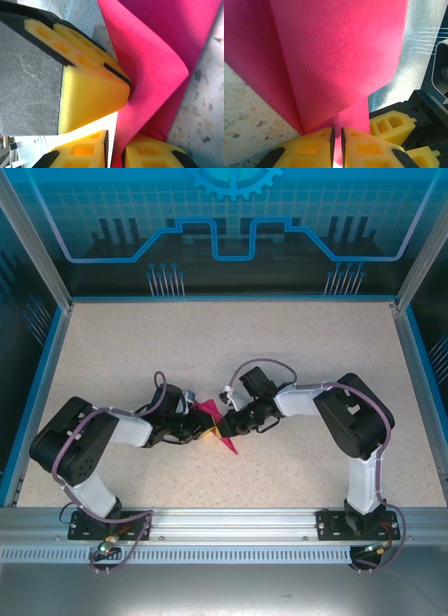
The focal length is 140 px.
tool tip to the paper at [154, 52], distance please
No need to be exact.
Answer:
6 centimeters in a straight line.
